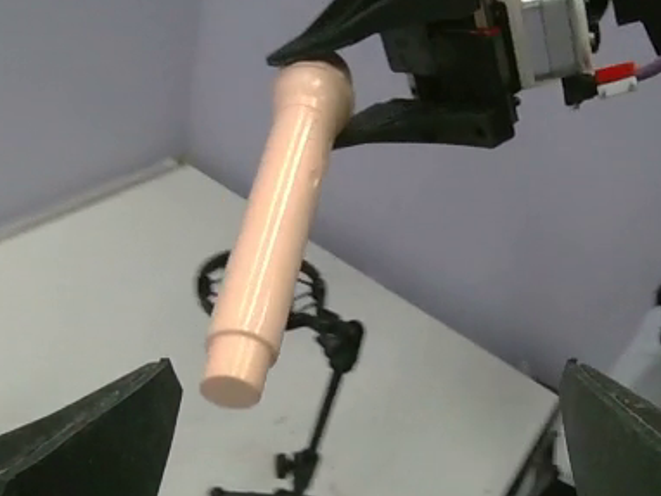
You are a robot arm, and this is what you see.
> the depth at the spot at pixel (83, 154) (centimeters)? Just the number.
101.1
> nearer the camera? the spot at pixel (542, 495) or the spot at pixel (525, 171)
spot at pixel (542, 495)
> The spot at pixel (6, 184) nearer to the lens than the spot at pixel (658, 301)?
No.
> Estimate how far the spot at pixel (542, 495) lies from the spot at pixel (6, 184) in the physical scene. I need it in centimeters. Just the number.
76.1
> Check: the spot at pixel (319, 239) nearer than 60 cm to camera?
No.
> What depth does the camera see the spot at pixel (199, 330) at (centimeters)? Just the number.
87.2
